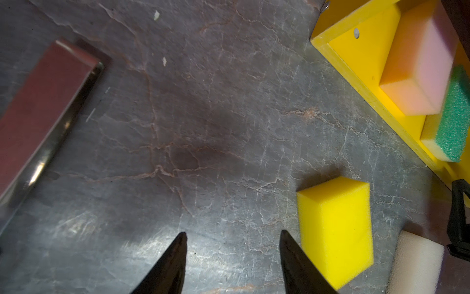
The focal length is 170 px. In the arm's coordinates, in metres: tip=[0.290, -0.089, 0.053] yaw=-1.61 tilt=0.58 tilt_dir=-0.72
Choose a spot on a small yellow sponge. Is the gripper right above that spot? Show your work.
Small yellow sponge: pixel (333, 206)
Where the gripper would land: (210, 210)
Gap right in the picture ~ 0.105 m
Gap up in the picture ~ -0.002 m
Picture right, in the arm's axes = (cos(yaw), sin(yaw)) = (cos(-1.61), sin(-1.61)) = (-0.039, -0.999)
Picture up, in the arm's axes = (-sin(yaw), cos(yaw)) = (0.999, -0.039)
Move = gap right * picture right + gap up * picture up = 0.105 * (-0.039, -0.999) + (-0.002) * (0.999, -0.039) = (-0.006, -0.105) m
Target = tip + move = (0.290, -0.089) + (-0.006, -0.105) = (0.284, -0.194) m
Distance to move = sqrt((-0.006)**2 + (-0.105)**2) = 0.105 m
Lined up (within 0.02 m)? 0.105 >= 0.02, so no
